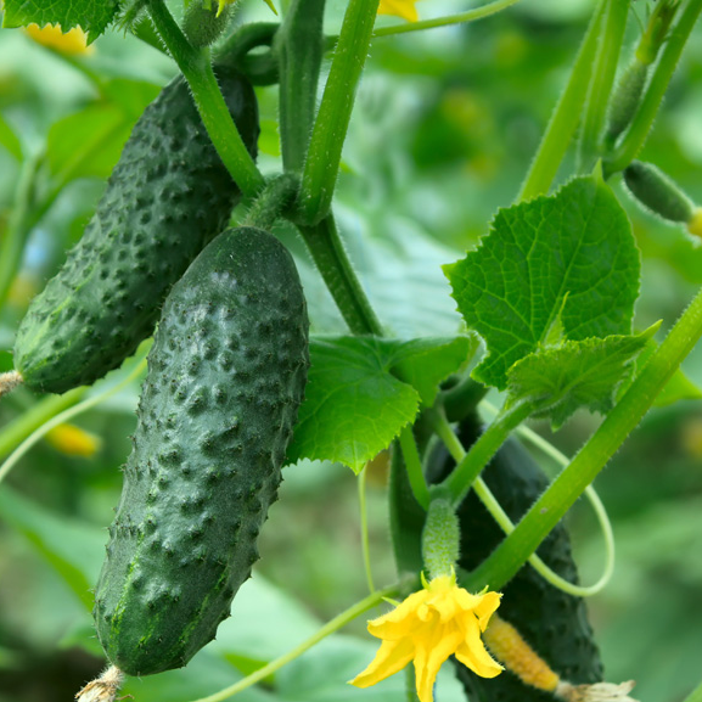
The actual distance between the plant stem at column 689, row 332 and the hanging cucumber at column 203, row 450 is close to 12 centimetres.
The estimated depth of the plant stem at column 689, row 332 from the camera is 41 centimetres.
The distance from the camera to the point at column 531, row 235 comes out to 39 centimetres.
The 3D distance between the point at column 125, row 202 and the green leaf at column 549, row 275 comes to 10 centimetres.
